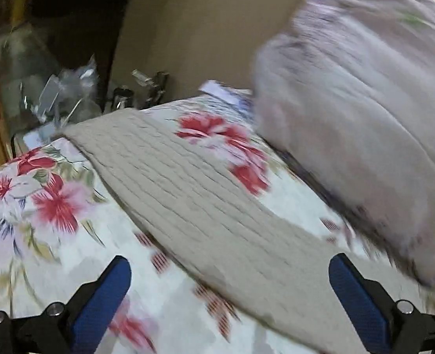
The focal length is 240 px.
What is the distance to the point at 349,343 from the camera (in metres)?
0.15

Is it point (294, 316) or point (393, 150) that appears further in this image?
point (393, 150)

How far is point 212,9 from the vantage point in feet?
1.41

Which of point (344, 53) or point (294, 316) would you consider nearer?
point (294, 316)

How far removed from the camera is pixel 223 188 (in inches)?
8.32

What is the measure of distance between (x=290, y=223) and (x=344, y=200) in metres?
0.08

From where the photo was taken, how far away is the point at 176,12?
0.48 meters

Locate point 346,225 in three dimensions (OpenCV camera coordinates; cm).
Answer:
(14.7, 5.4, 24.2)

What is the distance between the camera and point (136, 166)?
18.9cm

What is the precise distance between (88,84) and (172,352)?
1.775ft

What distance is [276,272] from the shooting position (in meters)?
0.18

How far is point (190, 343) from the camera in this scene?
12.2 centimetres

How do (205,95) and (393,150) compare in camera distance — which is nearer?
(393,150)

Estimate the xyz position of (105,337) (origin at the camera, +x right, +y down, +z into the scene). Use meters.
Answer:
(-0.066, 0.091, 0.105)

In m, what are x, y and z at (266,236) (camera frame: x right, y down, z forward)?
(0.042, 0.050, 0.196)

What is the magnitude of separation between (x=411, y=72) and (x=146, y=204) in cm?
28.4

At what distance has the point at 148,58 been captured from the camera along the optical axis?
1.899 ft

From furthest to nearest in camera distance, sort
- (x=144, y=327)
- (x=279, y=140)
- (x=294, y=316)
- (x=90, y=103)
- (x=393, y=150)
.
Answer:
(x=90, y=103) > (x=279, y=140) > (x=393, y=150) > (x=294, y=316) > (x=144, y=327)

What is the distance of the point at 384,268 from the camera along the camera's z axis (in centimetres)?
22.2

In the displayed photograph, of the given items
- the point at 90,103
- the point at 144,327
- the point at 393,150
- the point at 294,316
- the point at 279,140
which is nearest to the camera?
the point at 144,327

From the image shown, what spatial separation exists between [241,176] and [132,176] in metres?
0.10

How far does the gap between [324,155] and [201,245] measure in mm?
163

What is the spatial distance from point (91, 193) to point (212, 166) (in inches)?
4.33
